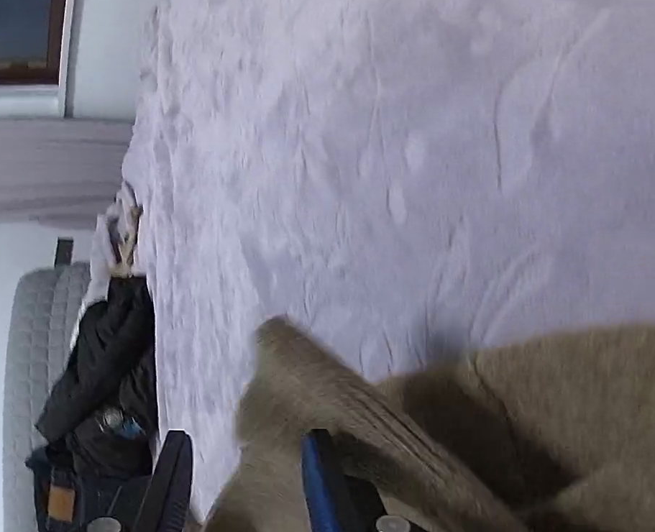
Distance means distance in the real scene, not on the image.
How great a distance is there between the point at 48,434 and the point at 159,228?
51.6 cm

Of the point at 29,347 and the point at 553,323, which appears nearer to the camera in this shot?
the point at 553,323

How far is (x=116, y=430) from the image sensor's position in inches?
28.58

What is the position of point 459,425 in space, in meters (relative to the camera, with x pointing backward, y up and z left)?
(-0.114, -0.043, -0.038)

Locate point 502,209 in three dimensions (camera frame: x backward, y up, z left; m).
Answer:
(-0.127, 0.018, -0.054)

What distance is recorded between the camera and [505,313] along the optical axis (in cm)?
12.4

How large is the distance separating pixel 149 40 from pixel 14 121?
103.3 cm

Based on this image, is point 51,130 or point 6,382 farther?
point 51,130

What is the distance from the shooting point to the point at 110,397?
75.0 cm

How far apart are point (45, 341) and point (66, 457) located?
922 mm

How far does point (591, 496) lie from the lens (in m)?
0.07

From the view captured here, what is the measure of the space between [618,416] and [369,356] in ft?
0.39

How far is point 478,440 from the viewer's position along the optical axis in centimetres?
10.8

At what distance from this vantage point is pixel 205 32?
453 millimetres

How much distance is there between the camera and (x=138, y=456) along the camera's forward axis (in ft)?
2.60

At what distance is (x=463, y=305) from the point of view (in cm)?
14.1

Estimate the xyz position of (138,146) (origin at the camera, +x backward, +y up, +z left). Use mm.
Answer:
(-1117, 347, 504)

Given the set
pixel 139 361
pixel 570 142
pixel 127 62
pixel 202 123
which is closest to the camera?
pixel 570 142

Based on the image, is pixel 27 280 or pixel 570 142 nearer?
pixel 570 142

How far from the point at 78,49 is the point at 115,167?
637 millimetres

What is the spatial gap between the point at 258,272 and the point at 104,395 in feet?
2.09

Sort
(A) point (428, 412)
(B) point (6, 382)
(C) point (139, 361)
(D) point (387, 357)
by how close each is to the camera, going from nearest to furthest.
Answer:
(A) point (428, 412) → (D) point (387, 357) → (C) point (139, 361) → (B) point (6, 382)

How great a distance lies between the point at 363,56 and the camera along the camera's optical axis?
18.0cm
